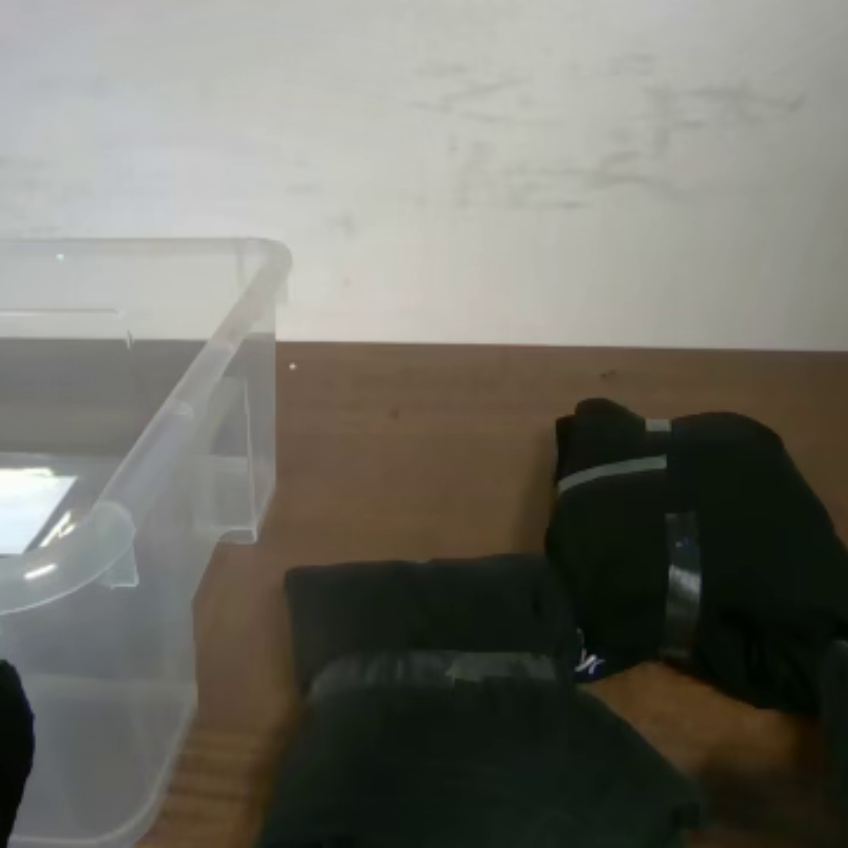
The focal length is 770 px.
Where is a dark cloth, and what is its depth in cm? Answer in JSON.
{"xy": [484, 604], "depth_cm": 30.9}
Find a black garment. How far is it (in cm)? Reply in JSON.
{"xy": [783, 601], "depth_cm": 29.2}
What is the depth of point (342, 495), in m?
0.440
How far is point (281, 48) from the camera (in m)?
0.527
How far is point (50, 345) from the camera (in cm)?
44.3
